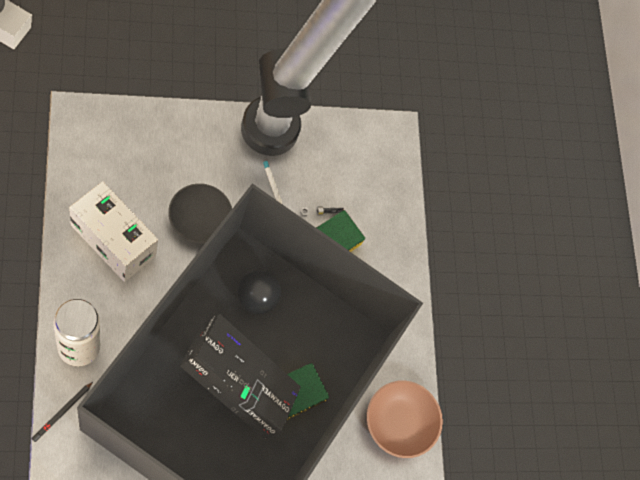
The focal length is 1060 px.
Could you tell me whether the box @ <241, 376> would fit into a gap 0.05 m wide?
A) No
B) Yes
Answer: A)
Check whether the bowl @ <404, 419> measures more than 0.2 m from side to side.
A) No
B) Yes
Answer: A)
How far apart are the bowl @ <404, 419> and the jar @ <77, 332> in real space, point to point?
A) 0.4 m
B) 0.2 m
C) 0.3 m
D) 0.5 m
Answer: D)
